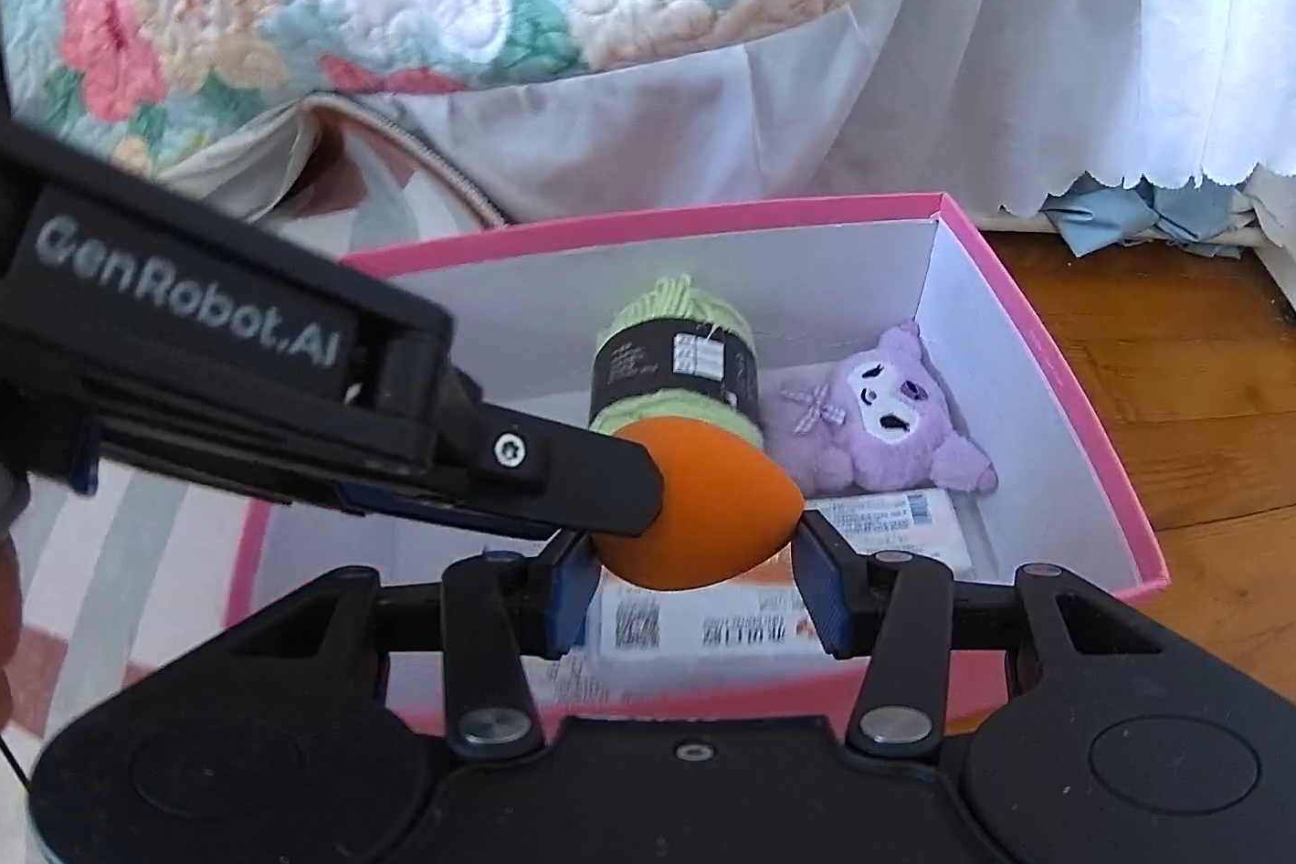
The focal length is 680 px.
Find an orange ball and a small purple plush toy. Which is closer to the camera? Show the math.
Orange ball: at (731, 508), depth ≈ 12.6 cm
Small purple plush toy: at (878, 430), depth ≈ 28.9 cm
Compare the depths: 12.6 < 28.9
Closer to the camera: orange ball
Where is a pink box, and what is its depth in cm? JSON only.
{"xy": [817, 273], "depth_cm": 31.5}
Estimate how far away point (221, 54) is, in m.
0.30
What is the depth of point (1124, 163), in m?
0.33
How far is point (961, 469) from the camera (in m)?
0.28
